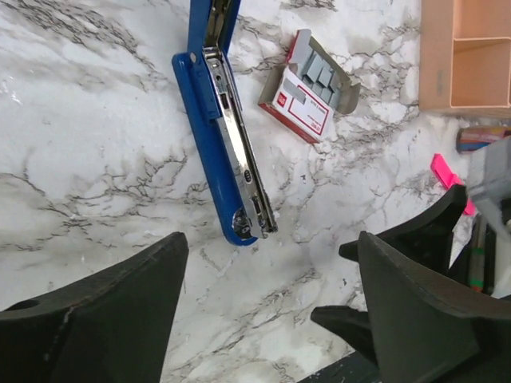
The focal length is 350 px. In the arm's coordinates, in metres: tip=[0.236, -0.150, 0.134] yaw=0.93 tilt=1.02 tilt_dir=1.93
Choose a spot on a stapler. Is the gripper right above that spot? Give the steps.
Stapler: at (201, 65)
Spot straight below the gripper: (159, 212)
Error right in the picture ≈ 0.018 m
Error up in the picture ≈ 0.098 m
Picture right, in the arm's axes = (cos(yaw), sin(yaw)) = (cos(0.93), sin(0.93)) = (0.598, 0.802)
Picture up, in the arm's axes = (-sin(yaw), cos(yaw)) = (-0.802, 0.598)
Move = error right × picture right + error up × picture up = 0.018 × (0.598, 0.802) + 0.098 × (-0.802, 0.598) = (-0.068, 0.073) m
New position = tip + move = (0.236, -0.150) + (-0.068, 0.073) = (0.168, -0.077) m
Length of the move = √((-0.068)² + 0.073²) = 0.100 m
Lined up (within 0.02 m)? 0.100 ≥ 0.02, so no
